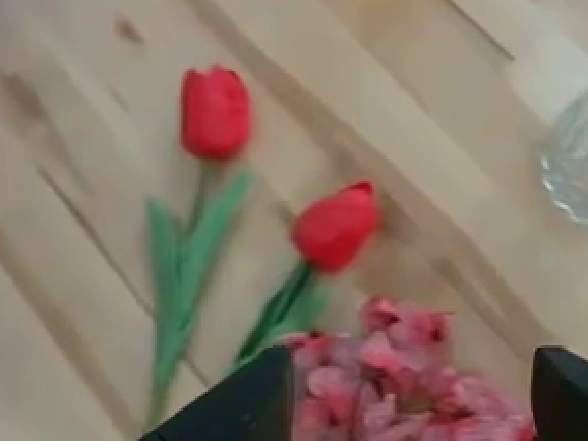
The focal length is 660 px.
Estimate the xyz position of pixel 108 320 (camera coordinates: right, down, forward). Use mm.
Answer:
(-90, 50, 335)

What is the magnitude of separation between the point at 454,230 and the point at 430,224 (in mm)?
13

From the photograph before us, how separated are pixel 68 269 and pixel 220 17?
159 millimetres

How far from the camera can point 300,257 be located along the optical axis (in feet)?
1.087

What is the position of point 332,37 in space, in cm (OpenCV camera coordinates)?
(2.2, -9.9, 36.8)

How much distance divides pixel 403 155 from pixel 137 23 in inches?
6.60

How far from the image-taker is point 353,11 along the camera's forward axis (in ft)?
1.218

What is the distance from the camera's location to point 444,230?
0.326m

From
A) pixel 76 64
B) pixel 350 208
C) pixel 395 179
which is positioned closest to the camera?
pixel 350 208

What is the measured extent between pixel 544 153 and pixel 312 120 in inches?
4.77

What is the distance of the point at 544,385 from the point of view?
96mm

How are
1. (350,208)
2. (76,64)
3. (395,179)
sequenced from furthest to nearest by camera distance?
(76,64) → (395,179) → (350,208)

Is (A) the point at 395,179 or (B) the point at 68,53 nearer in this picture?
(A) the point at 395,179

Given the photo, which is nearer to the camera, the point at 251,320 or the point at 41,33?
the point at 251,320

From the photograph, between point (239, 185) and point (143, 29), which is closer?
point (239, 185)

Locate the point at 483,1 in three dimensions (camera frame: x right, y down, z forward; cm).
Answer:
(10.5, -12.1, 36.2)

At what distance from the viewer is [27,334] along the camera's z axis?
33.9cm

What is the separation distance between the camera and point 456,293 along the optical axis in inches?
12.39

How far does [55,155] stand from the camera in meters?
0.367

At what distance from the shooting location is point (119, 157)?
0.362 meters

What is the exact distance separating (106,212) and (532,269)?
0.713 feet

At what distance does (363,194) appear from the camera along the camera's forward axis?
303mm

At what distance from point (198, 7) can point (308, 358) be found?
21.5 centimetres
